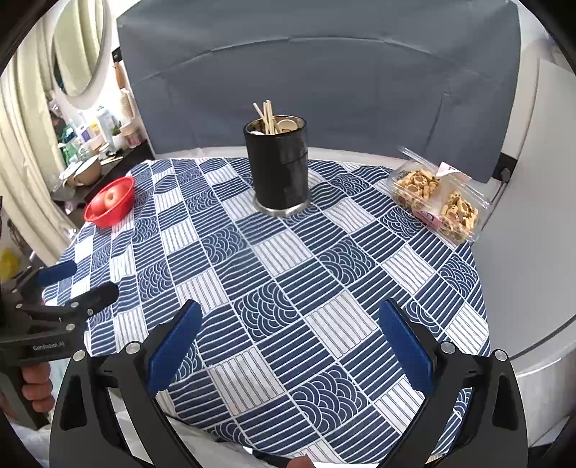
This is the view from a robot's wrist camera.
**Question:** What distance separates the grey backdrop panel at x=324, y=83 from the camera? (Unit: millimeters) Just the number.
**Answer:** 425

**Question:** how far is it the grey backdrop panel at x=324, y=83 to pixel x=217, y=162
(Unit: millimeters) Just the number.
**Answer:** 359

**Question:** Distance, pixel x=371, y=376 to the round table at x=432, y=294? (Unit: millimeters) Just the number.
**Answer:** 159

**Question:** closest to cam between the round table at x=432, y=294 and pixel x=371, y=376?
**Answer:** pixel x=371, y=376

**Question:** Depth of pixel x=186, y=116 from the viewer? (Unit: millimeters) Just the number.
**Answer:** 572

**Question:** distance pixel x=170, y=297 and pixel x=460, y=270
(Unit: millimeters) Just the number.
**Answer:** 500

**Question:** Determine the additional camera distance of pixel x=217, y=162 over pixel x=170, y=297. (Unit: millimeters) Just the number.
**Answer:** 266

